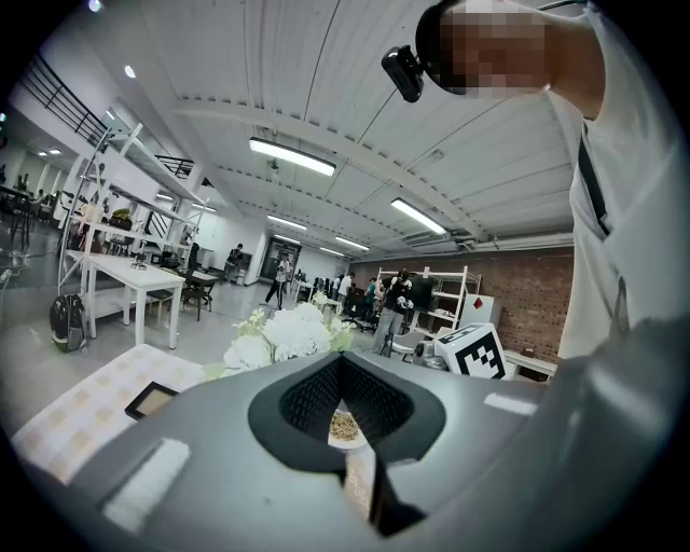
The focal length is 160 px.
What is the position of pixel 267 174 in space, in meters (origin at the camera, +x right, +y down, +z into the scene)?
(-1.599, -2.143, 2.990)

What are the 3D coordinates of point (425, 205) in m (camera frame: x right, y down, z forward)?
(1.586, -1.319, 2.795)

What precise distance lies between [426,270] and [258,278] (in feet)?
17.698

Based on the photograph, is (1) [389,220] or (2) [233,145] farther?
(1) [389,220]

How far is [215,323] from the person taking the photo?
7.129 feet

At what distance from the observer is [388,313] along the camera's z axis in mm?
2806

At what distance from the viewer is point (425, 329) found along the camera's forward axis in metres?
3.631

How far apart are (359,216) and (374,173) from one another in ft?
5.516

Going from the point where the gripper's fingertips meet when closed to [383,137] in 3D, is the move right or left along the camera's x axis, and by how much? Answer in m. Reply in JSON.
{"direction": "right", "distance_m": 0.486}

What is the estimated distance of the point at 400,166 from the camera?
2020 millimetres

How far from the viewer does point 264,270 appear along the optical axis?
5.237m

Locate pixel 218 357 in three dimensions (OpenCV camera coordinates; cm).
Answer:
(-142.6, 96.0, 148.0)

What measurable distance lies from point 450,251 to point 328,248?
3.660 meters

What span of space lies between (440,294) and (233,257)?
6133 millimetres

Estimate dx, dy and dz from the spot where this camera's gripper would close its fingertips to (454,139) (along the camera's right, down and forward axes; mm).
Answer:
(1232, -1548, 1174)

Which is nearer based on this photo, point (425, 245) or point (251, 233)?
point (425, 245)

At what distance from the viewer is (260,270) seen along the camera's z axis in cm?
534.7

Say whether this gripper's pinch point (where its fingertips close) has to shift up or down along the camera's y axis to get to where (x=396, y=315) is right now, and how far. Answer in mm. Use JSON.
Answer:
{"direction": "down", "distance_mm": 686}

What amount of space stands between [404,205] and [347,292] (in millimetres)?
3039

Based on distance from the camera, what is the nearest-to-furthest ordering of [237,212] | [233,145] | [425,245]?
[233,145] < [425,245] < [237,212]

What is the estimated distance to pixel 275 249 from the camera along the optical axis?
5.221 meters

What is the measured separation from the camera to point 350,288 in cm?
483.7

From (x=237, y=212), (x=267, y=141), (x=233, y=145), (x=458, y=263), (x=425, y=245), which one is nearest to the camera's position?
(x=267, y=141)

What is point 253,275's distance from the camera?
211.02 inches

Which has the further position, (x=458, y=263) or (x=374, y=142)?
(x=458, y=263)

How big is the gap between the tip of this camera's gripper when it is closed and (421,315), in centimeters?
453.6

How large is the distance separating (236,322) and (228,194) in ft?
12.344
